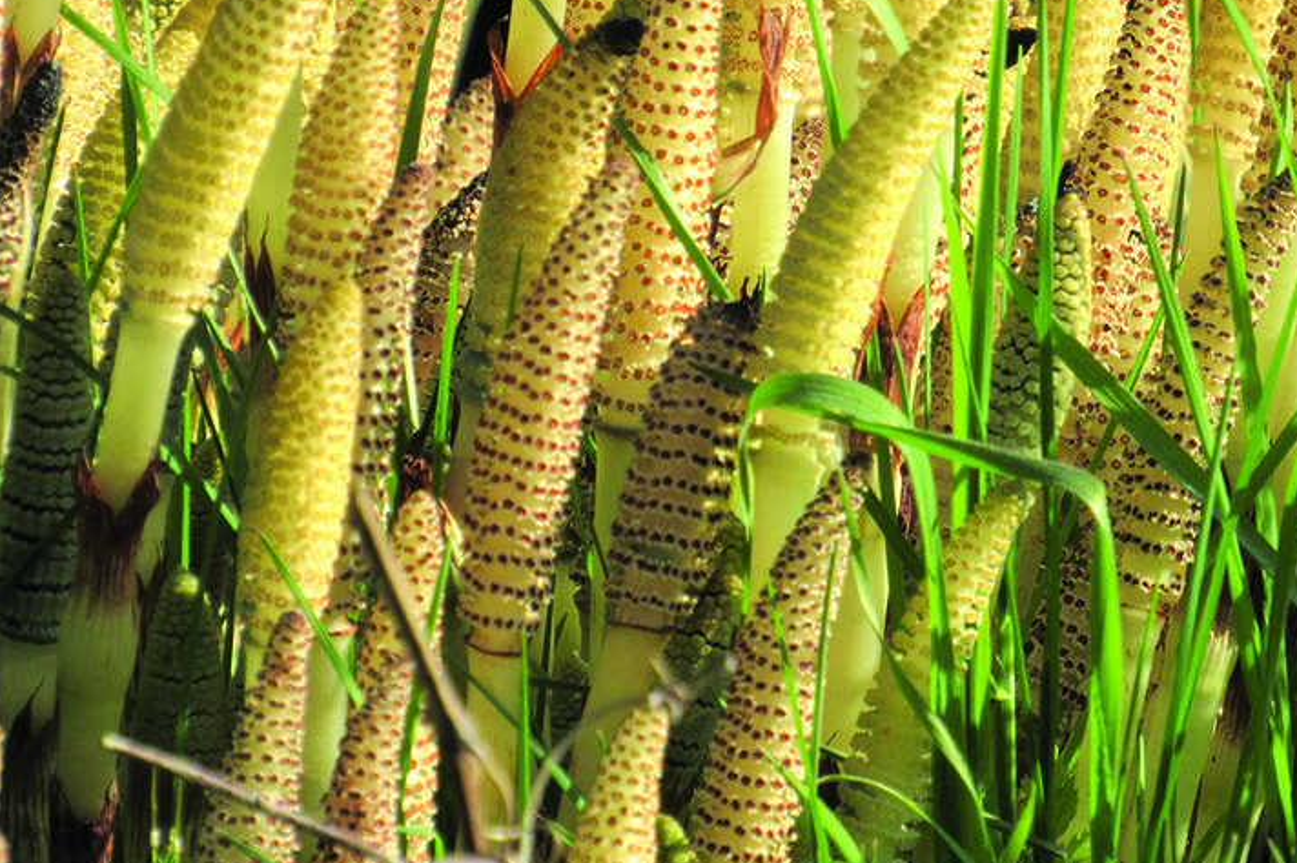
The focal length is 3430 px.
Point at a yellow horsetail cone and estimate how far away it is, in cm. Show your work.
Location: (534, 461)
Edges: (490, 823), (614, 161)
Span in pixels = sqrt((614 - 490)^2 + (823 - 161)^2) = 674 px
True span ≈ 8.1 cm
Distance from the camera = focal length * true span / span in pixels = 3430 * 8.1 / 674 = 41.2 cm
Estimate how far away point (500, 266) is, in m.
0.443
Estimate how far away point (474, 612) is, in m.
0.420
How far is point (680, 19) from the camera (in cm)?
43.0
